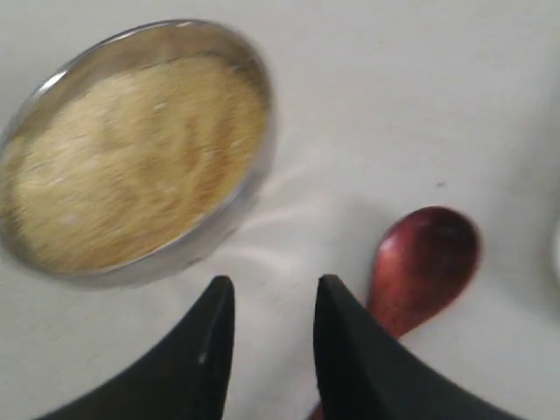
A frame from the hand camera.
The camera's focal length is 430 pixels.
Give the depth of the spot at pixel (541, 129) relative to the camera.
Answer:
~0.234 meters
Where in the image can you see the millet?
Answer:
(131, 158)
